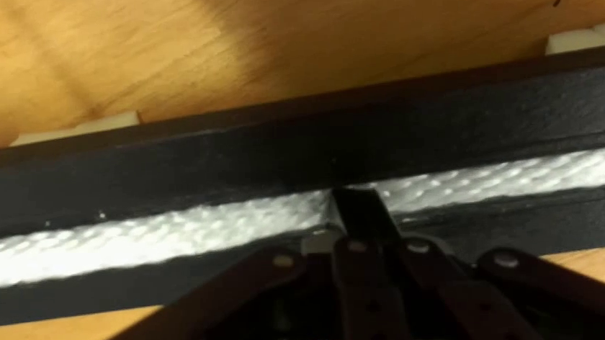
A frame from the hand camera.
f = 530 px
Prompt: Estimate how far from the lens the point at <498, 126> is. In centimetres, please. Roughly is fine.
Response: 16

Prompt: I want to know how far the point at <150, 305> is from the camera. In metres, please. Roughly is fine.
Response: 0.19

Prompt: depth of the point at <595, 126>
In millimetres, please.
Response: 162

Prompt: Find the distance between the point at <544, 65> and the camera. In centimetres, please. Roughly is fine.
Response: 16

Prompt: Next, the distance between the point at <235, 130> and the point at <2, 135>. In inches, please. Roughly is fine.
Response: 5

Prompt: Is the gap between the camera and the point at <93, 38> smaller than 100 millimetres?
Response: No.

